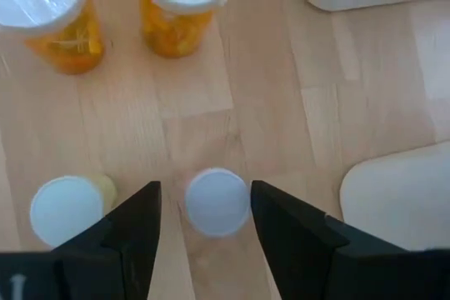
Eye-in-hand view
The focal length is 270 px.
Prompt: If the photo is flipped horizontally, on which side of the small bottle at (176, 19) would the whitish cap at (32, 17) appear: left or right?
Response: right

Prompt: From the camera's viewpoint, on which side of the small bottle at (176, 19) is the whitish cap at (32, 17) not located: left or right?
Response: right

